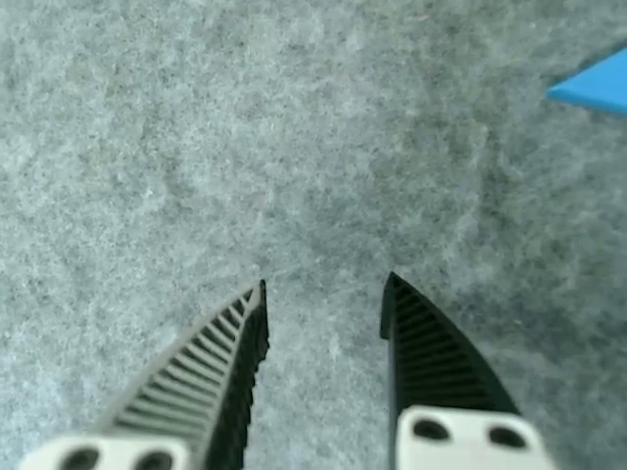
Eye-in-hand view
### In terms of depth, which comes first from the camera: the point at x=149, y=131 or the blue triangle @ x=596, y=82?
Pretty sure it's the blue triangle @ x=596, y=82.

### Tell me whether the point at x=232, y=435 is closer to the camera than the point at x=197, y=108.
Yes.

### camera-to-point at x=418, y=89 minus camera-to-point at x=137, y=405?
Approximately 49 mm.

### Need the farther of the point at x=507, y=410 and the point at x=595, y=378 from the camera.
That's the point at x=595, y=378.

